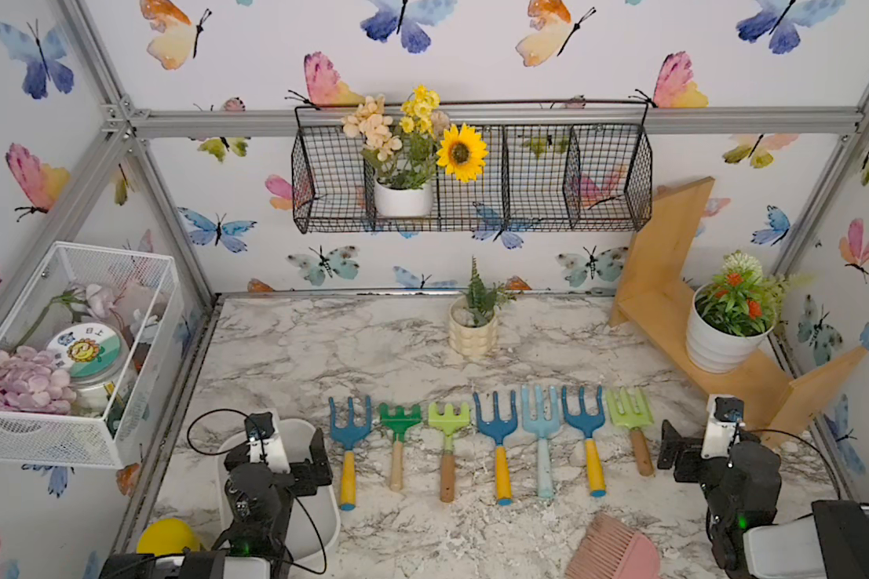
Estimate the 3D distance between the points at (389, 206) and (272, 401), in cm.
41.5
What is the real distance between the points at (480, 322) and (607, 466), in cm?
33.8
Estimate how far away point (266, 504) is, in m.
0.706
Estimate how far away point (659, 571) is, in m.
0.877
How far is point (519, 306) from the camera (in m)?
1.222
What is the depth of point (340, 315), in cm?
120.4
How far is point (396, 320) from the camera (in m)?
1.198
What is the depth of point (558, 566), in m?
0.881
